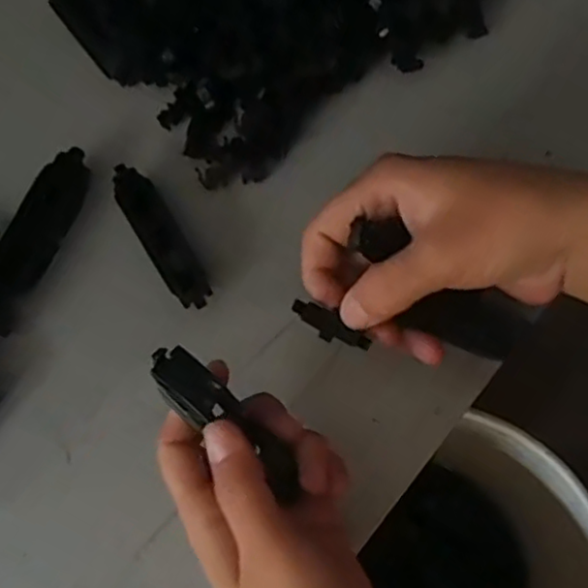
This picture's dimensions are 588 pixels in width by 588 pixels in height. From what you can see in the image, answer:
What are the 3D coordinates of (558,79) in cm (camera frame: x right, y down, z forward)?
(14.2, -11.0, 37.5)

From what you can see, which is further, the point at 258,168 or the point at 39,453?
the point at 258,168

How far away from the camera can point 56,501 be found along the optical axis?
0.31m

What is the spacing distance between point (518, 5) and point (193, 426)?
11.47 inches

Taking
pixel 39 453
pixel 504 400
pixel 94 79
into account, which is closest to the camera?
pixel 39 453

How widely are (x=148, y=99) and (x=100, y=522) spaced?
8.65 inches

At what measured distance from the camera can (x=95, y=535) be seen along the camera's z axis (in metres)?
0.30

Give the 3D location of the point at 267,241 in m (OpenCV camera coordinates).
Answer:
(-0.013, -0.024, 0.355)

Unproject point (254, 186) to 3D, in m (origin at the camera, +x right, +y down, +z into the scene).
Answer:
(-0.020, -0.053, 0.363)

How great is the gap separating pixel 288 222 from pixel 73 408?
0.14m

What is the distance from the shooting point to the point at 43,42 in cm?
40.1

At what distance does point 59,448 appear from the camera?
318mm

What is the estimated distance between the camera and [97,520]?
30.5cm

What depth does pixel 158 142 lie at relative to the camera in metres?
0.37

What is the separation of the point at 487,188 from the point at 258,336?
136 mm

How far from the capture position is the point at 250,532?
22.2 cm

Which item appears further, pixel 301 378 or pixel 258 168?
pixel 258 168

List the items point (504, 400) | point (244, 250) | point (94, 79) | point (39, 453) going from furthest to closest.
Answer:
point (504, 400), point (94, 79), point (244, 250), point (39, 453)

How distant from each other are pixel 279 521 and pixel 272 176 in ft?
0.64

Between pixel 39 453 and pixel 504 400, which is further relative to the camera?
pixel 504 400

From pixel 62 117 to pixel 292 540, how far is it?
0.26 metres

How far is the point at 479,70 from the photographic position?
37.8cm

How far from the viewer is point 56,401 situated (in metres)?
0.33
